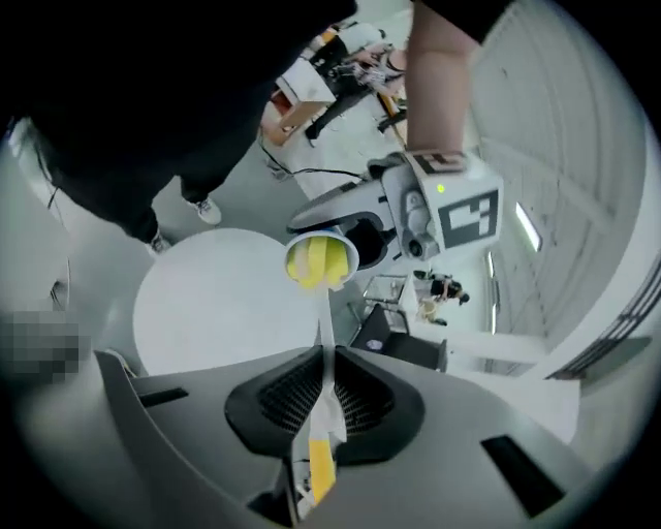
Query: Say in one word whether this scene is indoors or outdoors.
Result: Indoors
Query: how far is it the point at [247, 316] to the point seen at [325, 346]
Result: 33.6 centimeters
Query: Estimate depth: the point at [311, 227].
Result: 14.1 centimeters
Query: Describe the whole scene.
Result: A wide fisheye view shows a grey gripper in the foreground, with a light-coloured cup that has yellow pieces in its opening just beyond it. A person in dark clothes stands beside a round white table, and an arm reaches towards a device with a black-and-white square marker. Other people and furniture are visible in the background of a bright, pale room.
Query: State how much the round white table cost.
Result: Can't tell from the photo.
